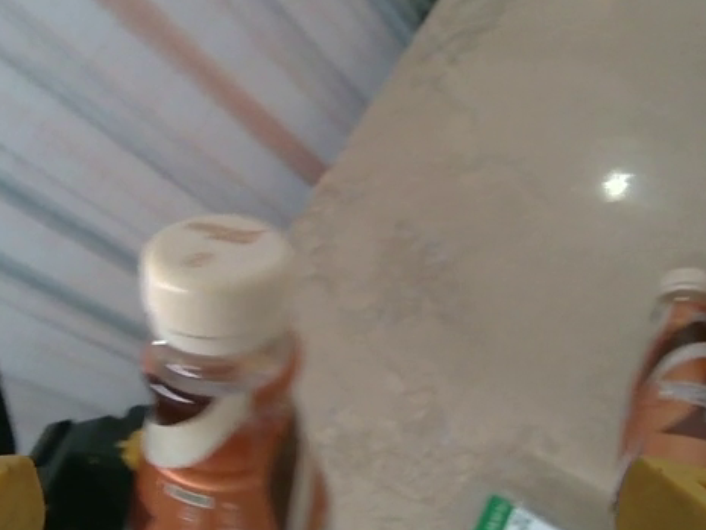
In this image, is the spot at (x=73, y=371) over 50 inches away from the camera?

no

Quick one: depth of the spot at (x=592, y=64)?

55.8 centimeters

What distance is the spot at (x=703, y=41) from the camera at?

49.7 centimeters

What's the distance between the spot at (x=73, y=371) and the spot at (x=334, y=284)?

33.1 centimeters

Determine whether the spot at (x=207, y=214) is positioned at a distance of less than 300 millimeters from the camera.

no

